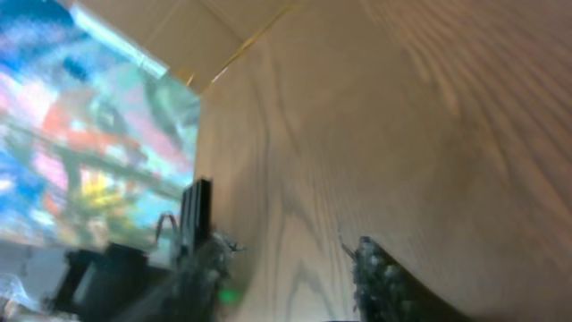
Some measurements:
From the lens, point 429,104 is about 31.0 centimeters away.
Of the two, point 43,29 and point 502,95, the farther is point 43,29.
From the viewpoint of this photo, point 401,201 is 28.2 centimeters away.
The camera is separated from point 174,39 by 70.6 centimeters.
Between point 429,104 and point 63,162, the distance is 111.7 centimeters.
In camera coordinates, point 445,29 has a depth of 34.1 centimeters.
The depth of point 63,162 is 96.8 centimeters.
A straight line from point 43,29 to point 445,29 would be 82.6 centimeters long.
